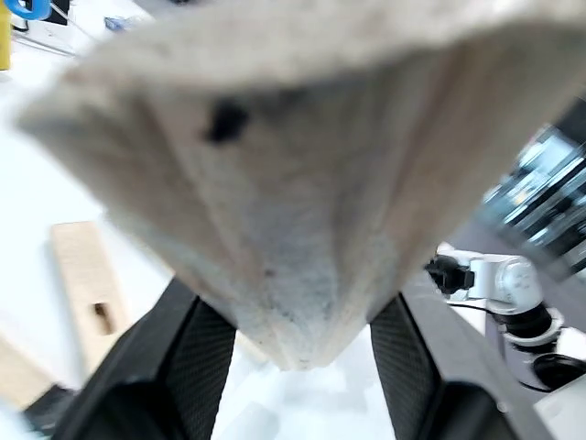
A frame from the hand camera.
Which sits closer to the camera, the held leg near (302, 182) or the point at (554, 363), in this frame?
(A) the held leg near (302, 182) (B) the point at (554, 363)
Answer:
A
Is the point at (220, 392) further back in the scene than the point at (487, 189)?
(A) Yes (B) No
Answer:
A
Nearer to camera: the point at (287, 424), or the point at (274, 302)?
(A) the point at (274, 302) (B) the point at (287, 424)
Answer:
A
